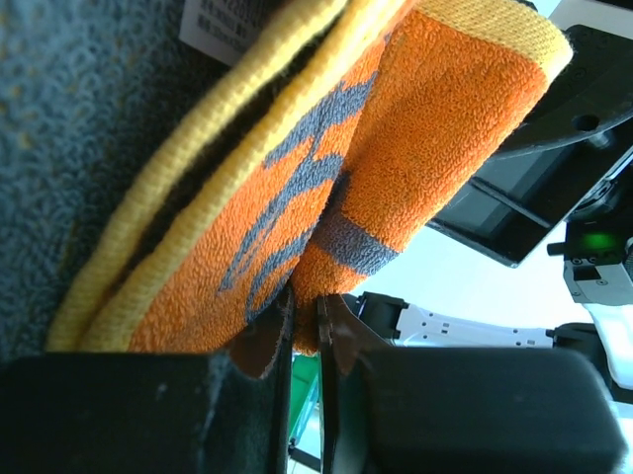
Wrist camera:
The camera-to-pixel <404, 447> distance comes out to 3.0 centimetres.
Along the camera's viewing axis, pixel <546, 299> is 84.2 centimetres out.
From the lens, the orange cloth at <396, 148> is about 11.6 centimetres away.
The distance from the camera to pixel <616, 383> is 40.6 centimetres.
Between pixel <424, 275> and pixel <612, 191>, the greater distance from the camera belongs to pixel <424, 275>.
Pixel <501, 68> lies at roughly 10.1 centimetres from the camera.
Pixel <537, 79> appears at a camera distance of 10.1 centimetres.
